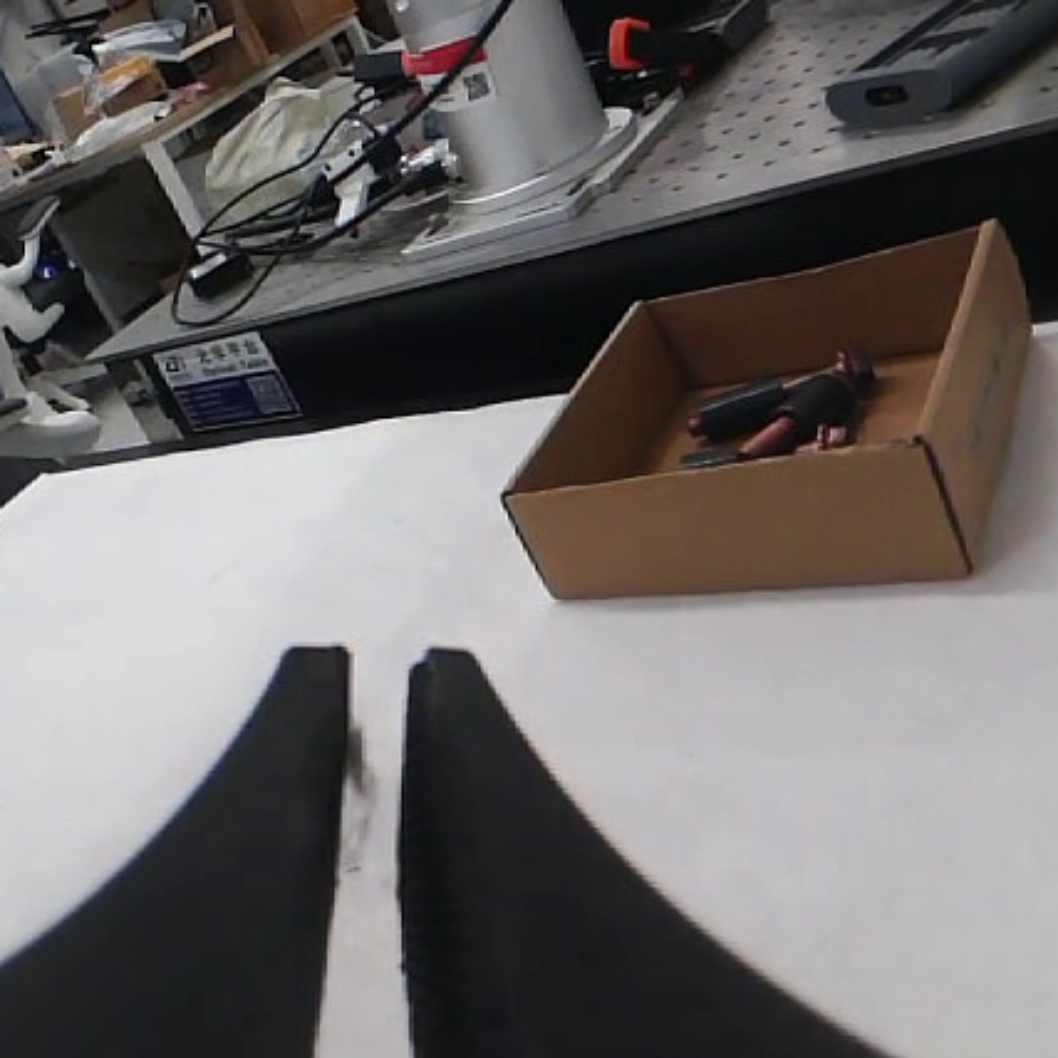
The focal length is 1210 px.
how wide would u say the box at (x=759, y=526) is Around 184 millimeters.
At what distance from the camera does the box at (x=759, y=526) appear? Around 394 millimeters.
